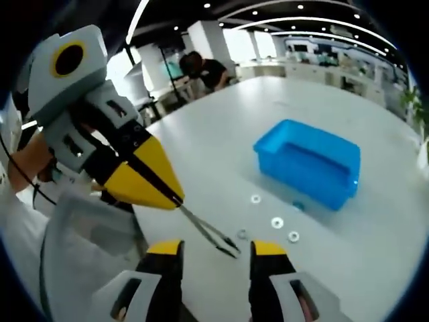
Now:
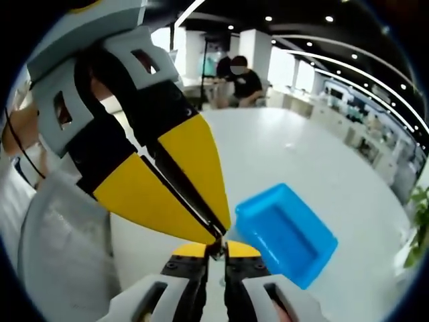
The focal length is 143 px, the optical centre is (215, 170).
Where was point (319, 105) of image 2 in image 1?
[289, 64]
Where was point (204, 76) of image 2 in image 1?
[172, 79]
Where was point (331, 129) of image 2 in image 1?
[309, 80]
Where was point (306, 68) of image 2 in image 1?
[262, 36]
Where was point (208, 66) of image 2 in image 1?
[172, 69]
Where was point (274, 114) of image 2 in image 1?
[251, 83]
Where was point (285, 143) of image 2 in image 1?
[272, 99]
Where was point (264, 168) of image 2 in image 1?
[262, 122]
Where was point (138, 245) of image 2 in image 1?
[174, 230]
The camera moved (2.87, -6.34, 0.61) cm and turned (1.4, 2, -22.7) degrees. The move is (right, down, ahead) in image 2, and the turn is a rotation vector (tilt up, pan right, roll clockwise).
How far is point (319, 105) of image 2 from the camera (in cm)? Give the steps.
Match in image 1: (289, 64)
Lens distortion: too large to triangulate
Depth ≈ 176.7 cm
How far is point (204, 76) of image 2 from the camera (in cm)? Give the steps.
Match in image 1: (172, 79)
Lens distortion: too large to triangulate
Depth ≈ 141.6 cm
